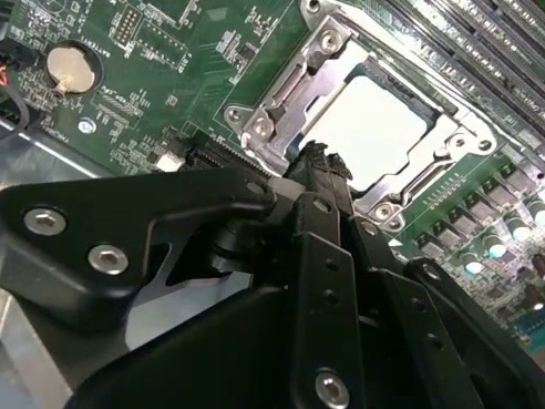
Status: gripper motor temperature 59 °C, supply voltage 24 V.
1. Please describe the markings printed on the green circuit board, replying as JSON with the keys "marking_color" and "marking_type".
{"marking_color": "white", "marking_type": "printed lines and small labels"}
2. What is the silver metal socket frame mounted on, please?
The green circuit board
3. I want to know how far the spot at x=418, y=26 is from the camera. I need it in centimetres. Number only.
16
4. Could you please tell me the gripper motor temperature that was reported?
59 °C
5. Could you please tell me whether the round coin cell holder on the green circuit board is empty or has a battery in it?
The round holder has a coin cell battery in it.
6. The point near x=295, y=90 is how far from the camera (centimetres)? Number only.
18
